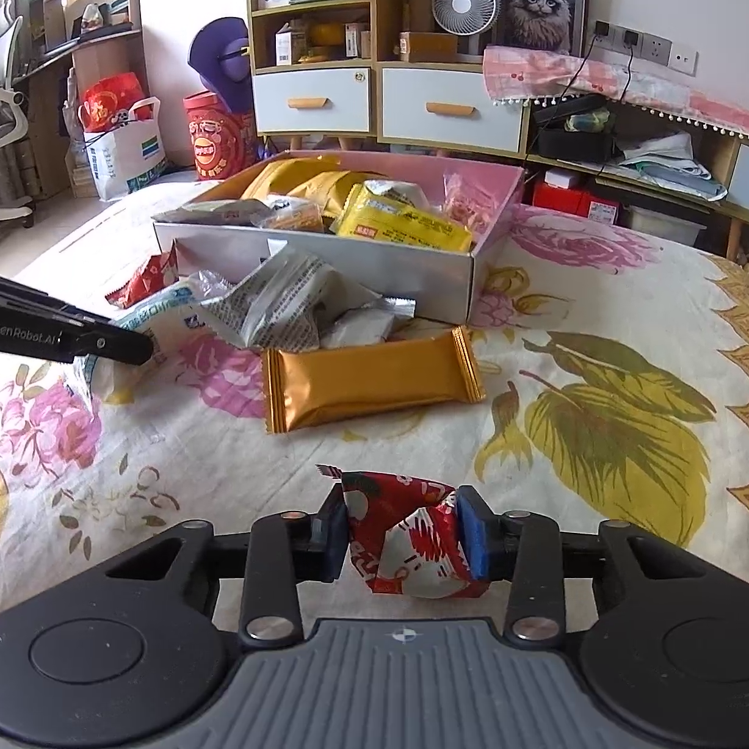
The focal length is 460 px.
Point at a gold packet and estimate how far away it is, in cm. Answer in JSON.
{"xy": [320, 386], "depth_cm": 21.2}
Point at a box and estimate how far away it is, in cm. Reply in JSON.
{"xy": [419, 47], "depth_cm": 90.2}
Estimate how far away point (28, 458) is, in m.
0.192
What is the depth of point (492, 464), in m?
0.199
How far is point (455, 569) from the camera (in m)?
0.121
